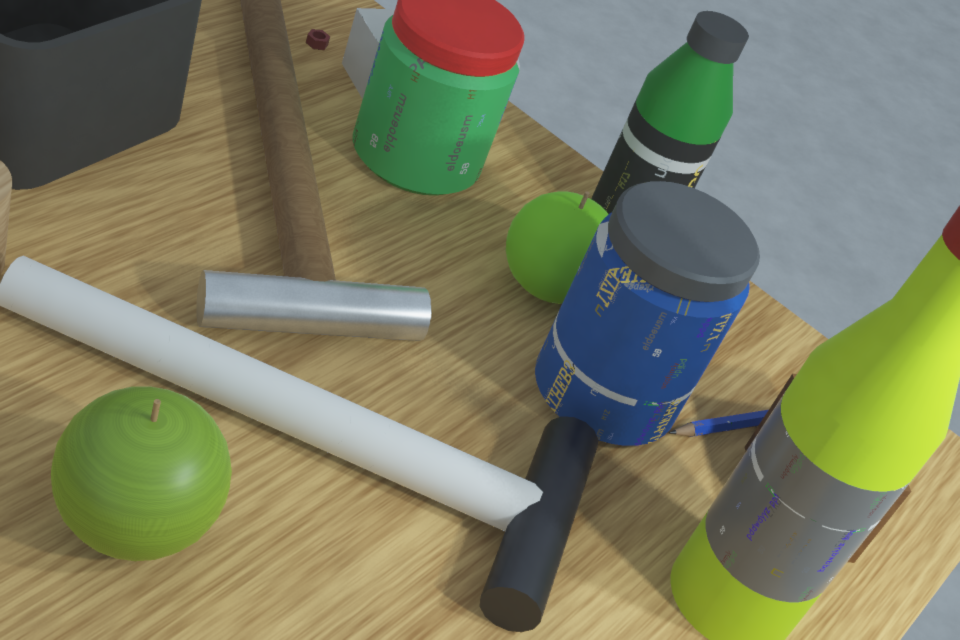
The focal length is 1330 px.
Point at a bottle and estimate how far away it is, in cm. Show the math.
Pixel: (677, 112)
Edge pixels: (635, 100), (719, 138)
Size in the image = √((719 − 635)² + (138 − 100)²) = 92 px
Real size ≈ 5.0 cm
Depth = focal length × real size / size in the image = 1330 × 5.0 / 92 = 72.3 cm
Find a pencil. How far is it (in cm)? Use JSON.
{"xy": [720, 424], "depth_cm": 68.5}
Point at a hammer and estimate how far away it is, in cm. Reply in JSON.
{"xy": [299, 225], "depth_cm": 67.2}
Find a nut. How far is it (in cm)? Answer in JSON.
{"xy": [317, 39], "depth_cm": 83.6}
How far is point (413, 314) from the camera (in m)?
0.653
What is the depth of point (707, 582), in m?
0.579
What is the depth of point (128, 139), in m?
0.709
